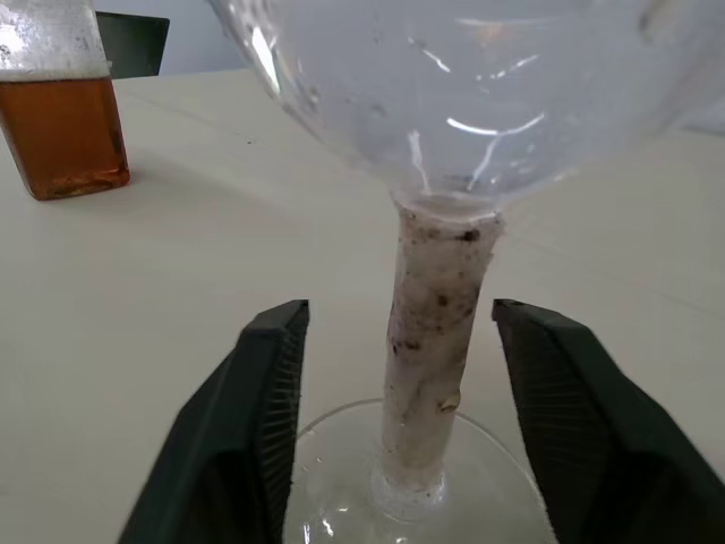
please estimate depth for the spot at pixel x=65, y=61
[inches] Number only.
9.0
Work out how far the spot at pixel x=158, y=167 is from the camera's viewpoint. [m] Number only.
0.302
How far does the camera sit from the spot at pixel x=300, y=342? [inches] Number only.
3.6
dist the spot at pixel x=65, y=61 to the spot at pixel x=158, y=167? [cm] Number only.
8.4
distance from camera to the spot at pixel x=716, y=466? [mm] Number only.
113
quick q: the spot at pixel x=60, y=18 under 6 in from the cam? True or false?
False.
